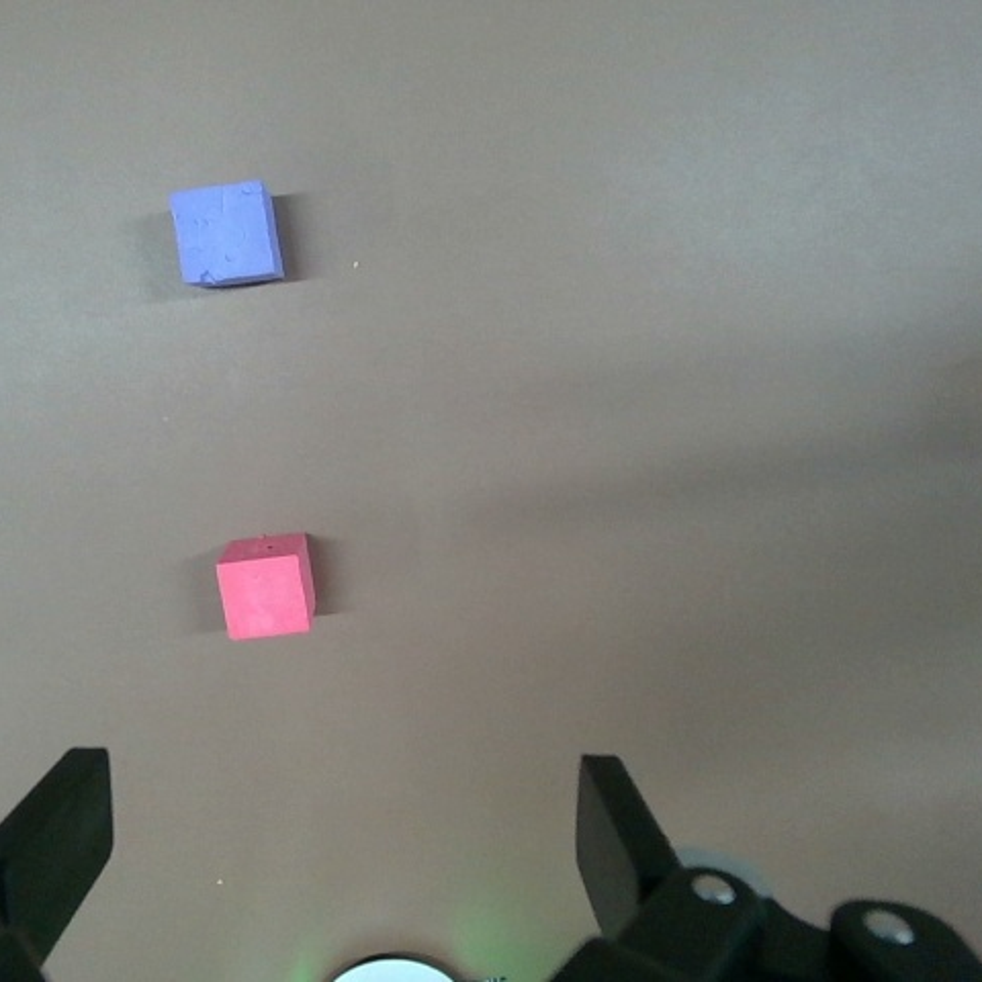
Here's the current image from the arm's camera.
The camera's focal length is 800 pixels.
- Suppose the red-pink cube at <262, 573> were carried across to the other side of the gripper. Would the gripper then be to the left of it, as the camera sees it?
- yes
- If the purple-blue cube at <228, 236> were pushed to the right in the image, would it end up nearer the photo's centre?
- yes
